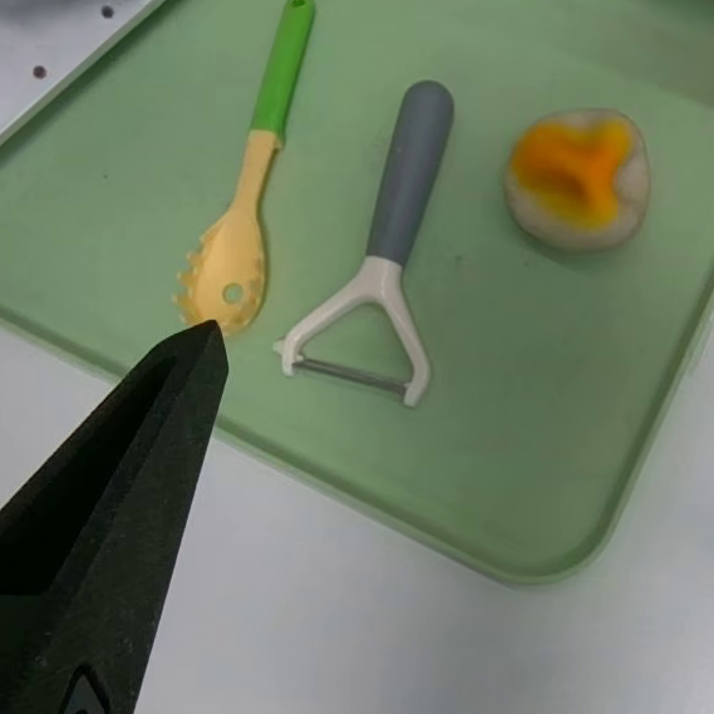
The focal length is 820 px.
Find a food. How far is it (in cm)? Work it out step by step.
Pixel: (576, 167)
Edge pixels: (505, 180), (649, 180)
Size in pixels = 649 - 505 = 144 px
Actual size ≈ 5.8 cm
Distance = focal length × actual size / size in pixels = 820 × 5.8 / 144 = 33.0 cm
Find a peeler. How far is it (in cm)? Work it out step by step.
Pixel: (426, 104)
Edge pixels: (349, 381), (424, 81)
Size in pixels = √((424 - 349)² + (381 - 81)²) = 309 px
Actual size ≈ 13.6 cm
Distance = focal length × actual size / size in pixels = 820 × 13.6 / 309 = 36.1 cm
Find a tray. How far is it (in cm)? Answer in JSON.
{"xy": [492, 472], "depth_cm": 33.8}
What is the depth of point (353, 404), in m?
0.354
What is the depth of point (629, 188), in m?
0.322
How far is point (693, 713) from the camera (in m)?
0.307
